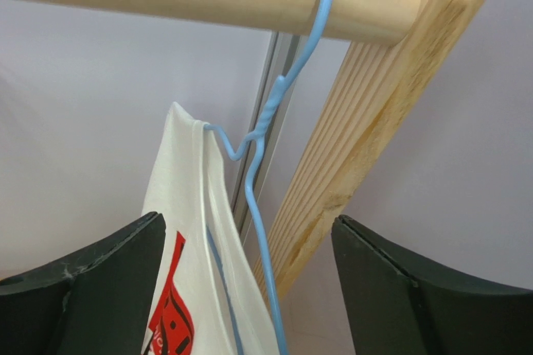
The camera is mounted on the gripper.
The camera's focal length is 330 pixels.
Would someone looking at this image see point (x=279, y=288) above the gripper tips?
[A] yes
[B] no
B

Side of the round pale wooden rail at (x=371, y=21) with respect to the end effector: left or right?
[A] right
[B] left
A

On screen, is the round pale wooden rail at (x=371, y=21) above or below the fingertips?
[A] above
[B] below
A

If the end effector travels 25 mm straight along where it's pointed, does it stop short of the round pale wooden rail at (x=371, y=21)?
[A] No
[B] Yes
B

